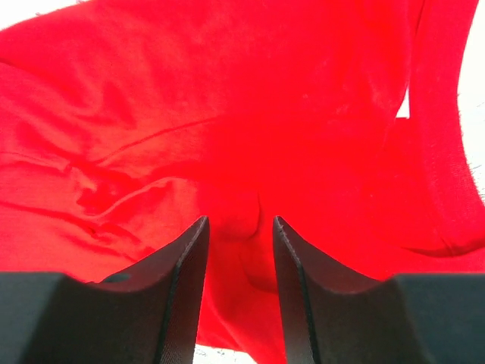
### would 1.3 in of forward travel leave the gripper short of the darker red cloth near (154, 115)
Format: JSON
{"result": true}

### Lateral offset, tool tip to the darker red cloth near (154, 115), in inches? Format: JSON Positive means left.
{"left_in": 2.2}

